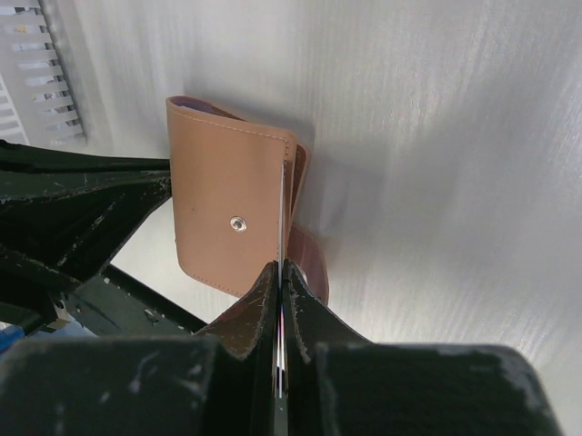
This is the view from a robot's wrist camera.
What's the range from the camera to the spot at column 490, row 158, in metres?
Approximately 0.118 m

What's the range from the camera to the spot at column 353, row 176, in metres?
Approximately 0.150 m

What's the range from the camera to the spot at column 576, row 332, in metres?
Approximately 0.126 m

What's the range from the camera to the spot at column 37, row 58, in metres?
Approximately 0.222 m

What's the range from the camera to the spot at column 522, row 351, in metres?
Approximately 0.140 m

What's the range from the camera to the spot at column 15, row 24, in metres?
Approximately 0.209 m

